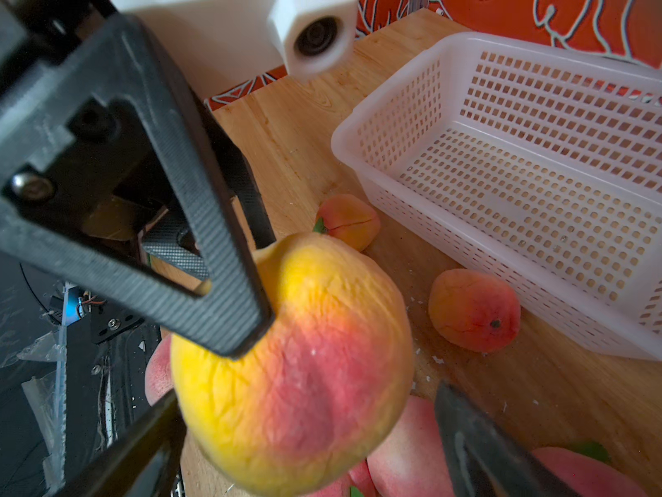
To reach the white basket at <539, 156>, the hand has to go right.
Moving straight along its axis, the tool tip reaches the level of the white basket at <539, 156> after 31.3 cm.
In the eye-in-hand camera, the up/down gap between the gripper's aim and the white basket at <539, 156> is 2.0 cm up.
